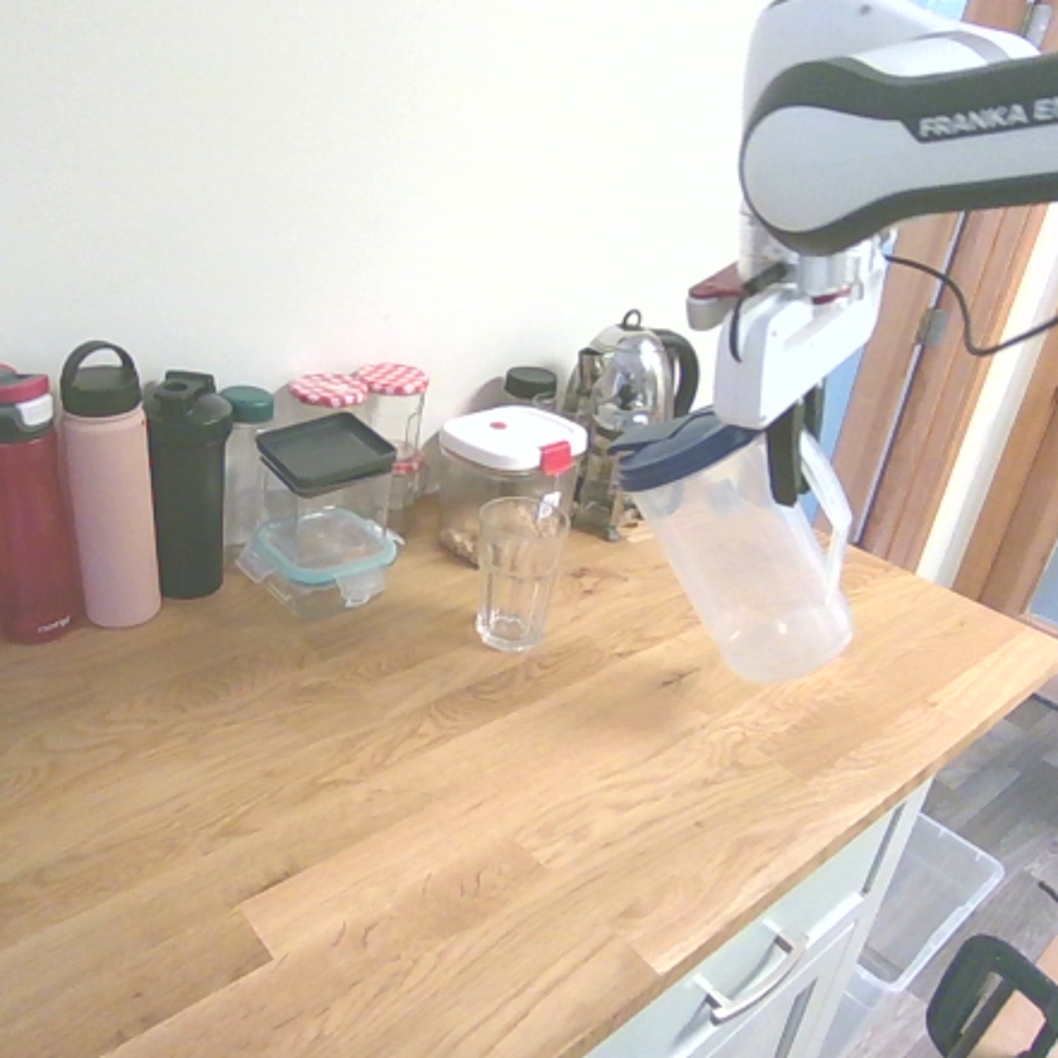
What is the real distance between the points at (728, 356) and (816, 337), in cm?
8.1
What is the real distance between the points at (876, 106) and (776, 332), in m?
0.17
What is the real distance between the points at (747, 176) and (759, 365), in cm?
13.4
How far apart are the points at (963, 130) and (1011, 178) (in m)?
0.03
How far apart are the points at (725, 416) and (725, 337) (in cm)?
5.3
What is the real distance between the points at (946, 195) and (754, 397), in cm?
18.9
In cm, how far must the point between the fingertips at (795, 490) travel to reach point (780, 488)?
1.5
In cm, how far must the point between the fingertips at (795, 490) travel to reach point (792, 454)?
4.4
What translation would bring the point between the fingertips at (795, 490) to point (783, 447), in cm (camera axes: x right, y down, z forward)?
-2.2, -3.1, -3.0
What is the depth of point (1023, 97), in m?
0.39
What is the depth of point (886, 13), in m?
0.52
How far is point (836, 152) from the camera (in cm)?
45.4
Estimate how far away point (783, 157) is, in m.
0.47
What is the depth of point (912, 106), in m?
0.42
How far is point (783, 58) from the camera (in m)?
0.56
